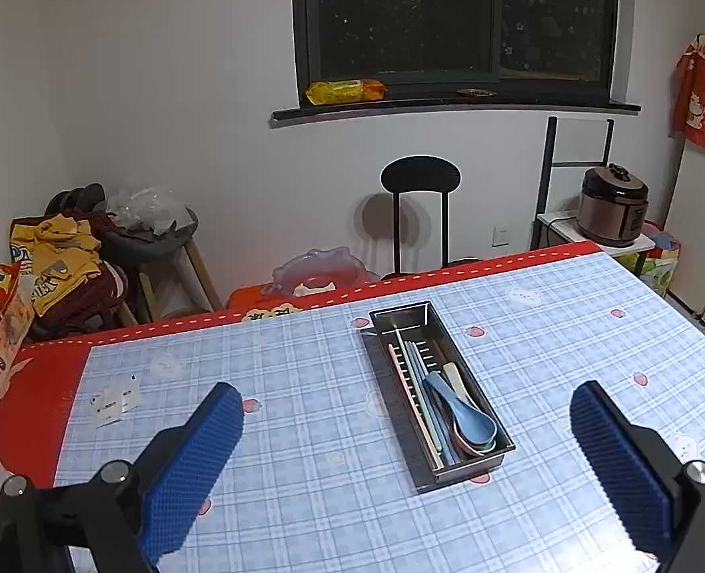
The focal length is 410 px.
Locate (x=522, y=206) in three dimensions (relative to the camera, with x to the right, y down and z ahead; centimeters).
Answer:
(71.7, -34.3, 162.1)

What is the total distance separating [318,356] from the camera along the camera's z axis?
612 mm

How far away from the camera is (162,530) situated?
0.231 feet

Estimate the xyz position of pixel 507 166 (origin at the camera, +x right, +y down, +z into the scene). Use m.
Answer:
(0.607, -0.480, 1.499)

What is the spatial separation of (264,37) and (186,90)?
0.960ft

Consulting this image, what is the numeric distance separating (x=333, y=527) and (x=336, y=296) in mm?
422

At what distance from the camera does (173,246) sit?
110.7 cm

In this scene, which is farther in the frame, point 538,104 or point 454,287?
point 538,104

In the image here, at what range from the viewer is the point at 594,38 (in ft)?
4.508

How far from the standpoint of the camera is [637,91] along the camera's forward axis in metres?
1.401

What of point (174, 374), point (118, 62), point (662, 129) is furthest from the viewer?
point (662, 129)

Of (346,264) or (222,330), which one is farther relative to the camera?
(346,264)

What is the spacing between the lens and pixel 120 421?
517mm

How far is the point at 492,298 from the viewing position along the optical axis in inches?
27.27

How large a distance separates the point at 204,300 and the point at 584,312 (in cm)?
128.8

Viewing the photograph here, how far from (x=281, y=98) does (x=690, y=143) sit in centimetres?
184.4

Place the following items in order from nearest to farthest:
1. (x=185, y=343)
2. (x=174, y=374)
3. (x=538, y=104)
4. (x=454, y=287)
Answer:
(x=174, y=374)
(x=185, y=343)
(x=454, y=287)
(x=538, y=104)

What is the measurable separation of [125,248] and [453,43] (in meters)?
1.303

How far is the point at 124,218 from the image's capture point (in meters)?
1.034

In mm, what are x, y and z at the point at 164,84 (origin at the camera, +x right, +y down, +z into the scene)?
(-613, -622, 1089)

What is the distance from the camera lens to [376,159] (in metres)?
1.382

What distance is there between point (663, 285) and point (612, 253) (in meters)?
0.599

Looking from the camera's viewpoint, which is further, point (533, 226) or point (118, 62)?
point (533, 226)
